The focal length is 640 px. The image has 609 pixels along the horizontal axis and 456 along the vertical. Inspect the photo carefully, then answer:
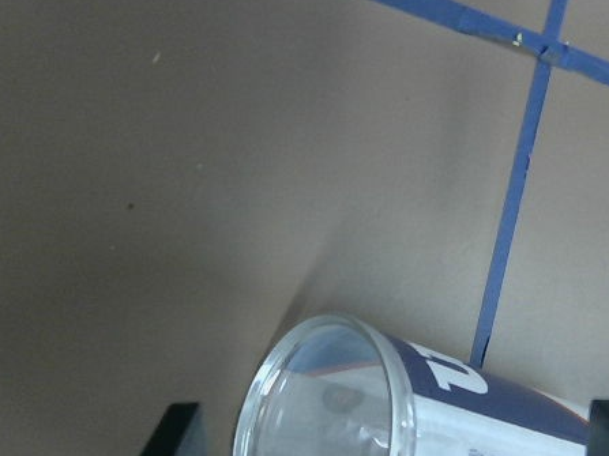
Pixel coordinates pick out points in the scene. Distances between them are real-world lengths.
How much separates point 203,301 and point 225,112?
0.196ft

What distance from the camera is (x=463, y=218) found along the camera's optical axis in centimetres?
25.6

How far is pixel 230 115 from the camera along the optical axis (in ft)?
0.65

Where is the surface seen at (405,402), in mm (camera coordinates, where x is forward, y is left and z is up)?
(169, -27, -47)

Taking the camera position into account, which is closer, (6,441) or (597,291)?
(6,441)

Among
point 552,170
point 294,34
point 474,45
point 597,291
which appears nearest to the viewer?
point 294,34

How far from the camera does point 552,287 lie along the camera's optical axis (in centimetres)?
29.3

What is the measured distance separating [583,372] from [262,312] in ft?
0.64

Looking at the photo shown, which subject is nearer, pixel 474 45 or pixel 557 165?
pixel 474 45

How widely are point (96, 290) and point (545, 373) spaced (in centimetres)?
21.8

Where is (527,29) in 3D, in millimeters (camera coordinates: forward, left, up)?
(253, -89, 79)

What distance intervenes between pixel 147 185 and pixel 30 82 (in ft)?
0.13

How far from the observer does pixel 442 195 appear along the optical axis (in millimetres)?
248

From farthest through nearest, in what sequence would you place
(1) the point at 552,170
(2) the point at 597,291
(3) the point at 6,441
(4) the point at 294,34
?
(2) the point at 597,291 → (1) the point at 552,170 → (4) the point at 294,34 → (3) the point at 6,441

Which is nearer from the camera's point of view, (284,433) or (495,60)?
(284,433)

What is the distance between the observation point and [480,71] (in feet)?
0.81

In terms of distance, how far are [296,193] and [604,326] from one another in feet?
0.66

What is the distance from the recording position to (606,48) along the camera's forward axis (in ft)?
0.92

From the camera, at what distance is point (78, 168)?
18.0 centimetres

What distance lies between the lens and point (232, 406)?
218 millimetres

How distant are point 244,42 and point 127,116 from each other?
0.04 meters

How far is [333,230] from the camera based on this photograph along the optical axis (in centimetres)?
22.6

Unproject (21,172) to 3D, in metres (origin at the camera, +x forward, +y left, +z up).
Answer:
(0.174, 0.074, 0.014)
